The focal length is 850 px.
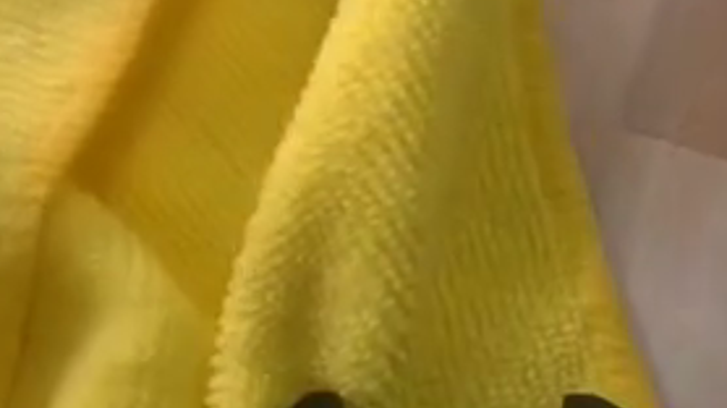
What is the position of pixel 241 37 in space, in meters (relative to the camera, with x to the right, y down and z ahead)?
(-0.017, -0.023, 0.122)

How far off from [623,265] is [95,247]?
0.223 feet

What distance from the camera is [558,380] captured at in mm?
100

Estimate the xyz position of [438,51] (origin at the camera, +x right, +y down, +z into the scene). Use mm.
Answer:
(9, -18, 104)

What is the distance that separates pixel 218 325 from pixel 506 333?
1.39 inches

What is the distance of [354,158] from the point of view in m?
0.102

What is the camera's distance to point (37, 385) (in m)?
0.107

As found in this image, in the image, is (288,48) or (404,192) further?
(288,48)

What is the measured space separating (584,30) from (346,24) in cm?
3.5

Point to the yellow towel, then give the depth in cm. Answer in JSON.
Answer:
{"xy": [435, 309], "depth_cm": 10.0}

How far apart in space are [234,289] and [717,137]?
0.219 ft

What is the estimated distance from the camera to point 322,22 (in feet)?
0.403

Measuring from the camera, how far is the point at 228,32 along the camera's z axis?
12.2cm

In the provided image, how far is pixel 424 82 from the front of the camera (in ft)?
0.339

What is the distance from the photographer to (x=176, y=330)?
0.345ft

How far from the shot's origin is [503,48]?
0.356ft
